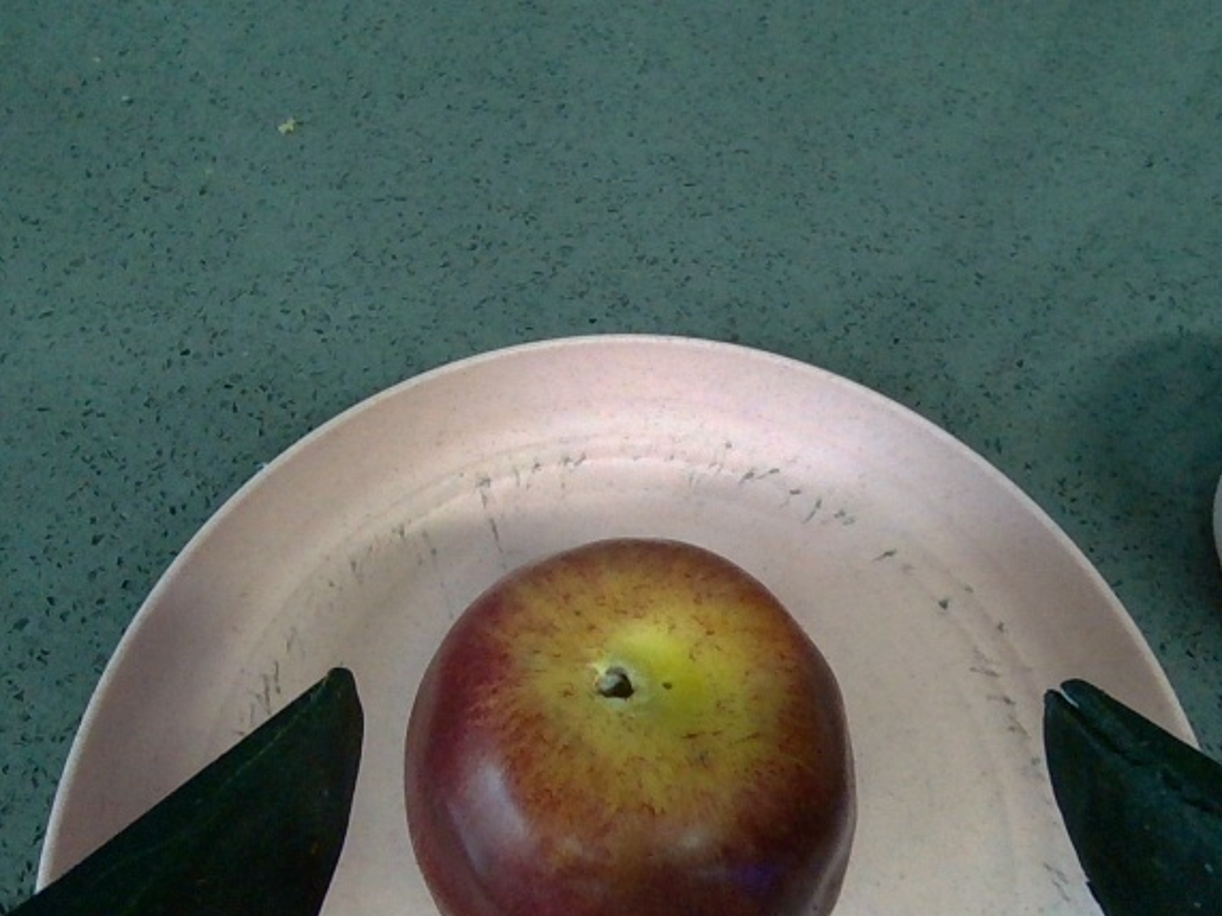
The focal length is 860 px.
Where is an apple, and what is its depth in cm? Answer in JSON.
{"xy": [632, 760], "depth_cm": 11.5}
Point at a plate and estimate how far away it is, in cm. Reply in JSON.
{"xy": [951, 604], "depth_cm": 20.8}
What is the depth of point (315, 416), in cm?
23.1
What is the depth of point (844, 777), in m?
0.125
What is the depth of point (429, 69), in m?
0.313
